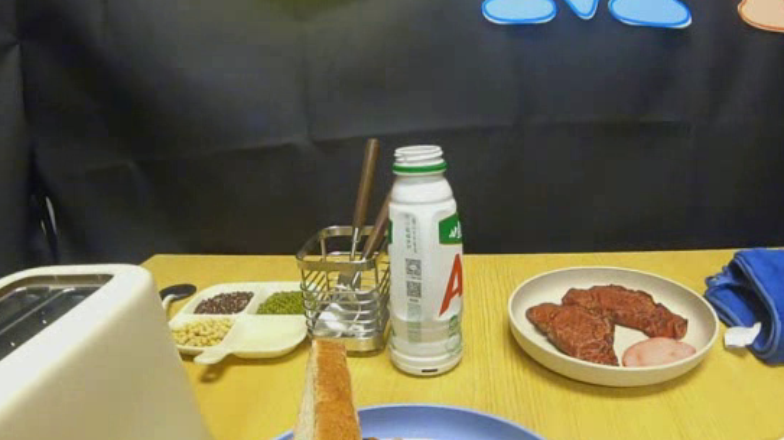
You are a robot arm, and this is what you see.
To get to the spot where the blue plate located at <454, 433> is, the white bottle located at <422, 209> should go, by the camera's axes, 12 millimetres right, 165 millimetres down and 63 millimetres back.
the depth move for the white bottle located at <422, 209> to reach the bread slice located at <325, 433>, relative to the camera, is closer
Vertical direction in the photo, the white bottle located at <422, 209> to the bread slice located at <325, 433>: down.
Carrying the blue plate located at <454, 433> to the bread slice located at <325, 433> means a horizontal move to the left in the frame.
